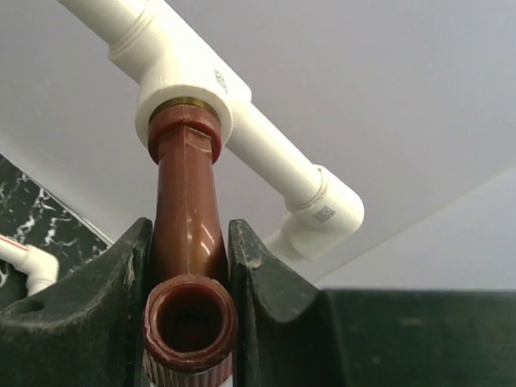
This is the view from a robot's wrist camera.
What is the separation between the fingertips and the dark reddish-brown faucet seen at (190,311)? 0.045 meters
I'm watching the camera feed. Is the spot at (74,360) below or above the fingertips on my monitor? below
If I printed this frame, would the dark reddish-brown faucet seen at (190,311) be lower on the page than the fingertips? yes
